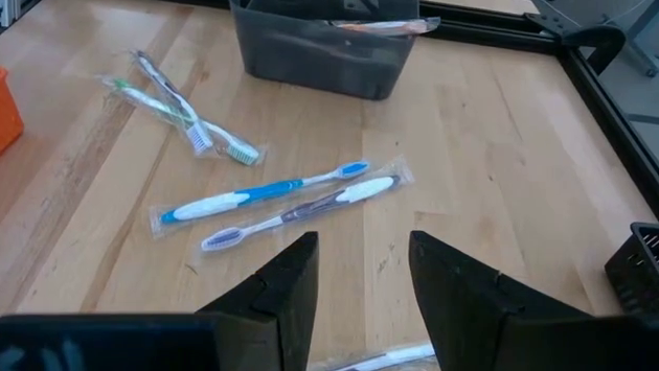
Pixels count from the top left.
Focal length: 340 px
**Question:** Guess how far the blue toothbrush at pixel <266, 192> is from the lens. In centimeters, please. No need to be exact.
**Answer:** Approximately 29 cm.

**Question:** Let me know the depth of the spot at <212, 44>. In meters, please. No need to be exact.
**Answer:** Approximately 0.42 m.

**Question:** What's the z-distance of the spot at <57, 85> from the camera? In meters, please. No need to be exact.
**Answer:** Approximately 0.35 m.

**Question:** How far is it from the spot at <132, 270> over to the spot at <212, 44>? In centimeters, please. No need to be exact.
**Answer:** Approximately 30 cm.

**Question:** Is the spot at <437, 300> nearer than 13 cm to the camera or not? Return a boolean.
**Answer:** True

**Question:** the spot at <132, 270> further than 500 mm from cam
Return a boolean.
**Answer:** False

